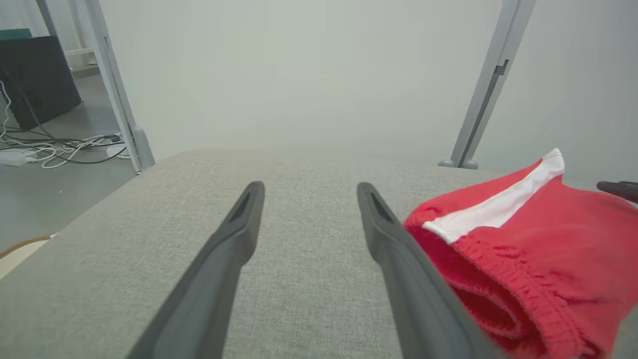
<question>Find the distance between point [231, 130] and the camera.</question>
<answer>About 28.8 in</answer>
<question>Does point [302, 331] appear closer to the camera than point [276, 110] in this picture?</question>
<answer>Yes</answer>
<question>Does point [100, 149] or point [132, 120] sit farther from the camera?</question>
<answer>Point [100, 149]</answer>
<question>So how far away from us is point [377, 56] in this picture?</question>
<answer>About 22.5 in</answer>
<question>Range to point [485, 65]?</question>
<answer>About 21.6 in</answer>
